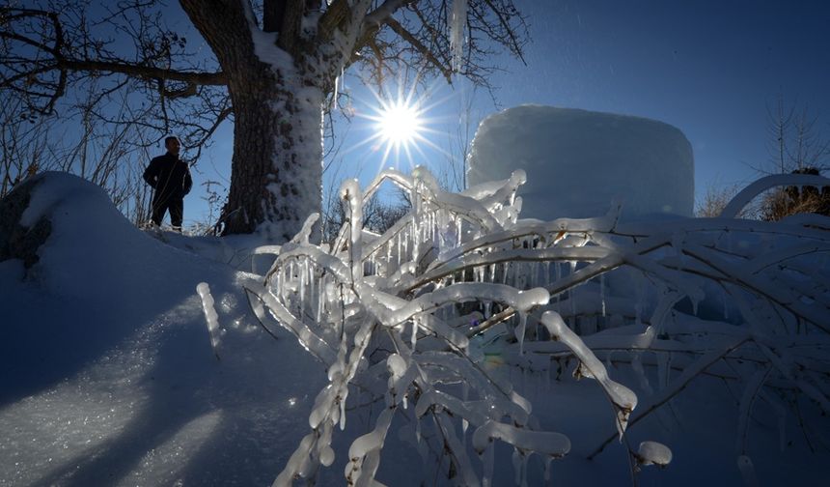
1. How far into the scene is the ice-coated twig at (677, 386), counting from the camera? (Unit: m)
Around 1.94 m
